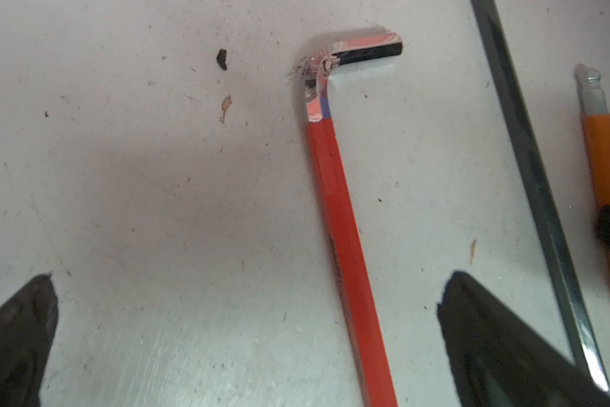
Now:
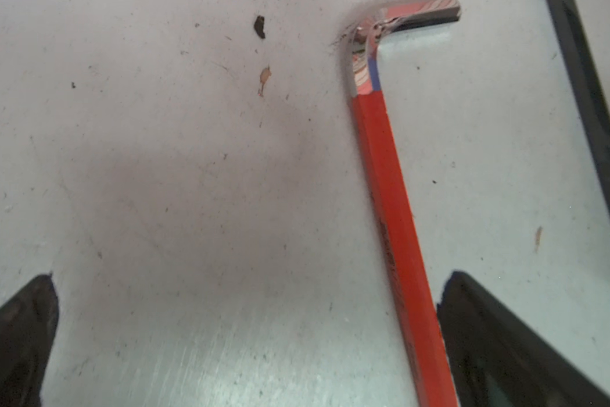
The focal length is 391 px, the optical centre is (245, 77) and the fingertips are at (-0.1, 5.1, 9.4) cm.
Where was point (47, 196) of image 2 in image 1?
[19, 219]
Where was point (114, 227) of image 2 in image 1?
[83, 246]
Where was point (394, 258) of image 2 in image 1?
[342, 271]
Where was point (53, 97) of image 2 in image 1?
[26, 125]
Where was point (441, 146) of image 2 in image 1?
[386, 168]
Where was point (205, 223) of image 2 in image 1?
[169, 242]
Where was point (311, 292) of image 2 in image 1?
[267, 304]
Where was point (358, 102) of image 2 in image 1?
[311, 128]
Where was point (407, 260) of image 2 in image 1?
[354, 272]
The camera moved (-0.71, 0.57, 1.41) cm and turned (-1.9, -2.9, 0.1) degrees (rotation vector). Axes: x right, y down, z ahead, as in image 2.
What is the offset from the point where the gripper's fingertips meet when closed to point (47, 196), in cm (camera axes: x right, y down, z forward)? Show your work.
In image 1: (19, 219)
Lens distortion: small
With the camera's turn undone = (19, 219) rotated by (1.9, 2.9, -0.1) degrees = (47, 201)
Disparity in y = 201 - 196 = 5 px, too small to triangulate
Depth ≈ 12.9 cm
Right of the camera ≈ -6.6 cm
Down from the camera ≈ 3.7 cm
From the fingertips = (right, down, depth) - fingertips = (-6.6, 3.7, 12.9) - (-0.1, 5.1, 9.4) = (-6.5, -1.4, 3.5) cm
Between the fingers? no
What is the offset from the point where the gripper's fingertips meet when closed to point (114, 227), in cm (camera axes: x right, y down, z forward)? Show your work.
In image 1: (83, 246)
Lens distortion: small
With the camera's turn undone = (83, 246) rotated by (1.9, 2.9, -0.1) degrees = (108, 228)
Disparity in x = 108 - 114 = -6 px, too small to triangulate
Depth ≈ 13.1 cm
Right of the camera ≈ -4.4 cm
Down from the camera ≈ 4.7 cm
From the fingertips = (right, down, depth) - fingertips = (-4.4, 4.7, 13.1) - (-0.1, 5.1, 9.4) = (-4.3, -0.4, 3.7) cm
Between the fingers? no
